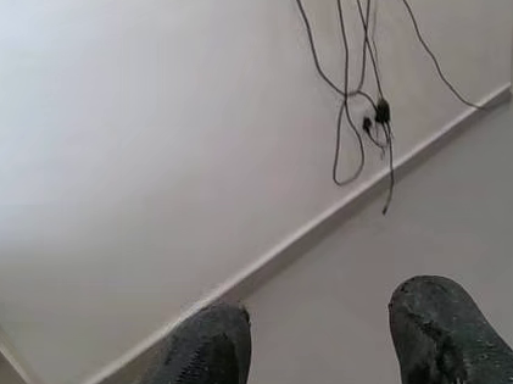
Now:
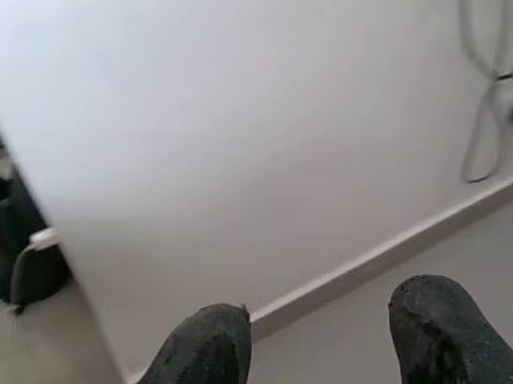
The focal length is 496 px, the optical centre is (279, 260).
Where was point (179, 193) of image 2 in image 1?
[83, 217]
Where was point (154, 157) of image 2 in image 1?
[55, 186]
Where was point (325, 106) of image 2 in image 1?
[208, 128]
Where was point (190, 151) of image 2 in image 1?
[89, 177]
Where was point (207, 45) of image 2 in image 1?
[95, 80]
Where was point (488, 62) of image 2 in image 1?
[336, 82]
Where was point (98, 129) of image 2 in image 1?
out of view
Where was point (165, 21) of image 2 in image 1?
[52, 60]
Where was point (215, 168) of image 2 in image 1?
[114, 191]
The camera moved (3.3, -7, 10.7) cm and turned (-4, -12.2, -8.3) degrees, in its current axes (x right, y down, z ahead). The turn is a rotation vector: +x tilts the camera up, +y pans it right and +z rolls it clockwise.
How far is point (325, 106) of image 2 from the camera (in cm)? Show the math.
Match in image 1: (208, 128)
Lens distortion: small
Without the rotation = (208, 128) rotated by (4, 12.2, 8.3) degrees = (336, 89)
Parallax in y = 89 − 106 = -17 px
Pixels from centre = 89 − 260 = -171 px
Depth = (focal length × move down − pixels from centre × move ahead) / parallax = (496 × (-7) − (-171) × 10.7) / (-17) = (-3472 − (-1829.7)) / (-17) = -1642.3 / (-17) = 96.6 cm
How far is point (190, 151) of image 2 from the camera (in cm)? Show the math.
Match in image 1: (89, 177)
Lens distortion: small
Without the rotation = (89, 177) rotated by (4, 12.2, 8.3) degrees = (216, 128)
Parallax in x = 216 − 190 = 26 px
Pixels from centre = 216 − 279 = -63 px
Depth = (focal length × move right − pixels from centre × move ahead) / parallax = (496 × 3.3 − (-63) × 10.7) / 26 = (1636.8 − (-674.1)) / 26 = 2310.9 / 26 = 88.9 cm
